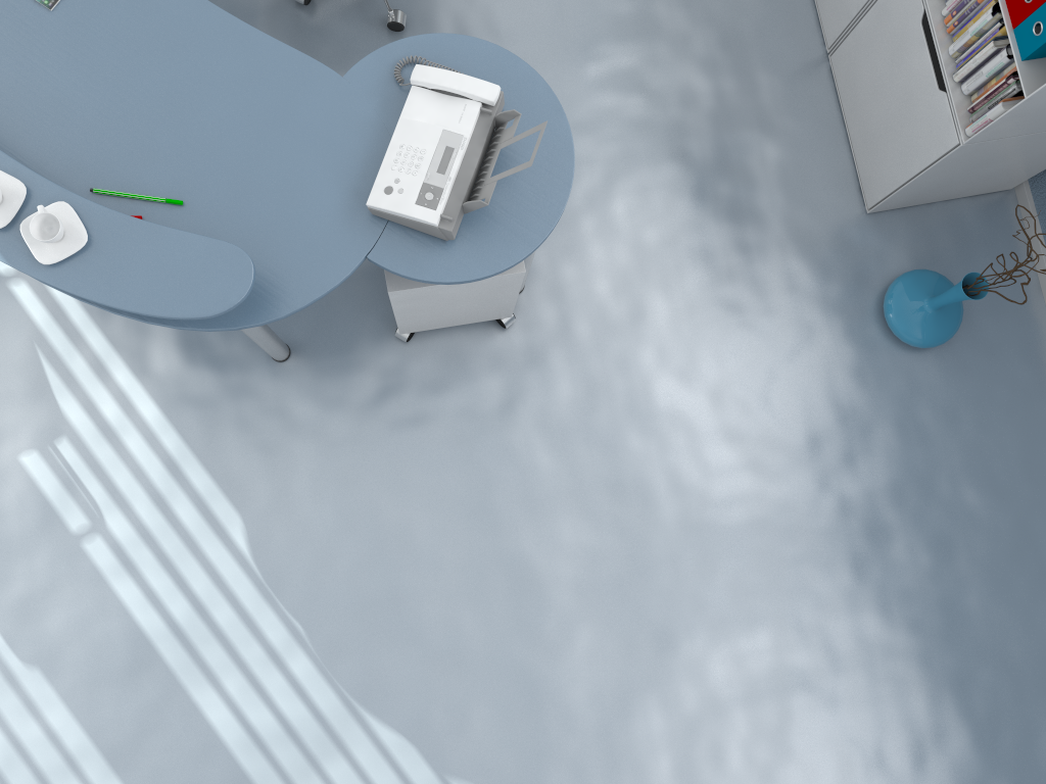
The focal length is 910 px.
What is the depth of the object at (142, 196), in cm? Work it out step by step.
Edges: (90, 190), (183, 203)
Real span ≈ 21.5 cm
Apparent span = √((183 − 90)² + (203 − 190)²) = 94 px
Distance = focal length × real span / apparent span = 910 × 21.5 / 94 = 208.1 cm
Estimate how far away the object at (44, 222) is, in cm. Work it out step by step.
Edges: (43, 206), (43, 242)
Real span ≈ 7.5 cm
Apparent span = 242 − 206 = 36 px
Distance = focal length × real span / apparent span = 910 × 7.5 / 36 = 189.6 cm
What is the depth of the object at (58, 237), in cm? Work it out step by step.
Edges: (38, 205), (68, 257)
Real span ≈ 12.7 cm
Apparent span = √((68 − 38)² + (257 − 205)²) = 60 px
Distance = focal length × real span / apparent span = 910 × 12.7 / 60 = 192.6 cm
